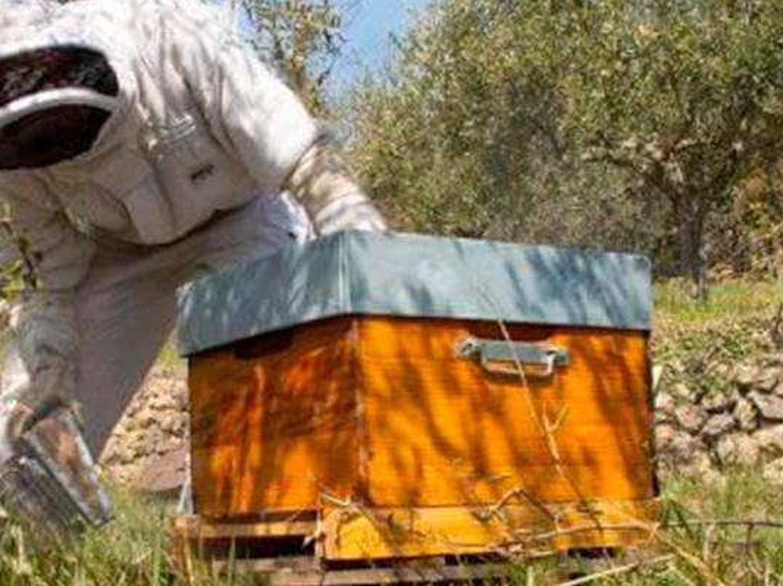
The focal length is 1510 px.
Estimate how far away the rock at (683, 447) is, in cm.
899.2
